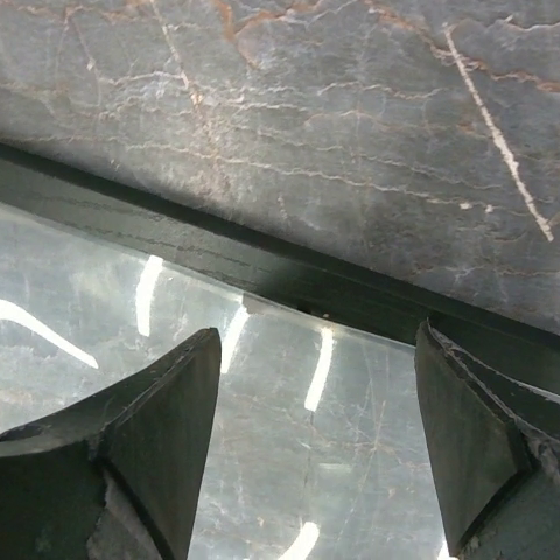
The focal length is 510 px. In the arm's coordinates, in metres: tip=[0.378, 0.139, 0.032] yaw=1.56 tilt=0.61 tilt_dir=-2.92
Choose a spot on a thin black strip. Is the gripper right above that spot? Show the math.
Thin black strip: pixel (319, 285)
Where the gripper would land: (327, 313)
Gap right in the image ≈ -0.002 m
Gap up in the image ≈ 0.010 m
Image right, in the arm's axes = (cos(yaw), sin(yaw)) = (cos(1.56), sin(1.56)) = (0.011, 1.000)
Image up, in the arm's axes = (-sin(yaw), cos(yaw)) = (-1.000, 0.011)
Move = gap right × image right + gap up × image up = -0.002 × (0.011, 1.000) + 0.010 × (-1.000, 0.011) = (-0.010, -0.002) m
Goal = tip + move = (0.378, 0.139) + (-0.010, -0.002) = (0.368, 0.137) m
Distance to move = √((-0.010)² + (-0.002)²) = 0.010 m
Lined up (within 0.02 m)? 0.010 < 0.02, so yes
